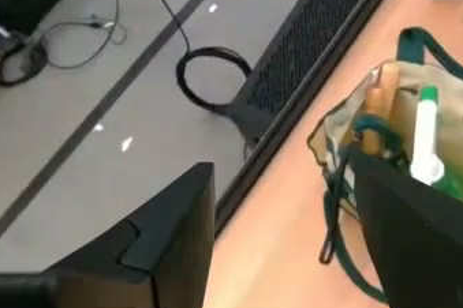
distance, fingertips to the green spray bottle at pixel (426, 132) = 11.3 inches.
